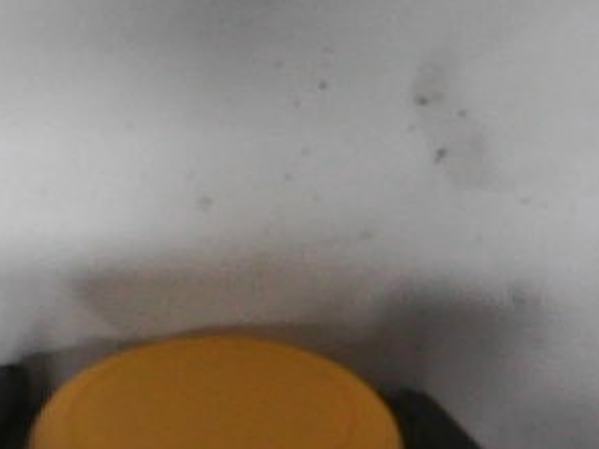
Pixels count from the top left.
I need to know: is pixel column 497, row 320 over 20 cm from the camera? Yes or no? No
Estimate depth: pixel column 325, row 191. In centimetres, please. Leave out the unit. 11.3
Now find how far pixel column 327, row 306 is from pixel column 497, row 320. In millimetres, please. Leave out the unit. 20
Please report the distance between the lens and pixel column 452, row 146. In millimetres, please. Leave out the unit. 113
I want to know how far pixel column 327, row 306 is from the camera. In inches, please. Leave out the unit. 4.6
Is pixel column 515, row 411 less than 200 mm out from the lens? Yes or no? Yes
